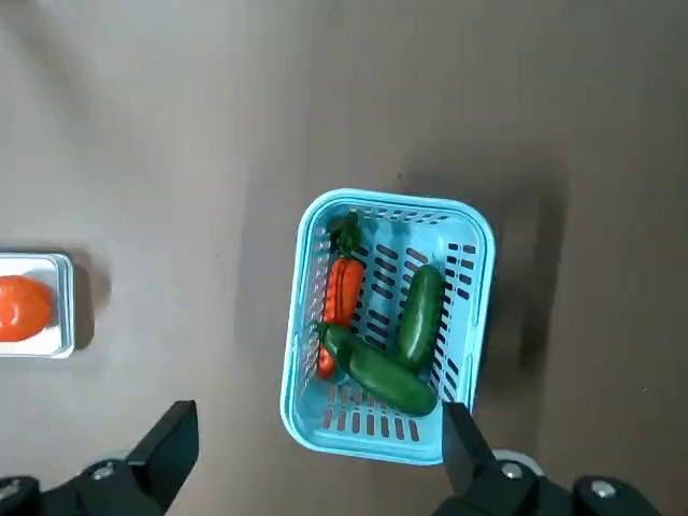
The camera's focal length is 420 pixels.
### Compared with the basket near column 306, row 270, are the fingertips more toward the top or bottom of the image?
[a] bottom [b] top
a

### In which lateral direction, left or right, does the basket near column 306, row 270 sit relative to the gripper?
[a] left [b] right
a

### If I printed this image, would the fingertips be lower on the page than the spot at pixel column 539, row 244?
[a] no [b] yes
b

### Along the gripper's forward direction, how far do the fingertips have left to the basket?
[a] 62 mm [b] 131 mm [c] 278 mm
c

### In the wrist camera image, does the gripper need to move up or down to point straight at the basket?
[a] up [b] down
a

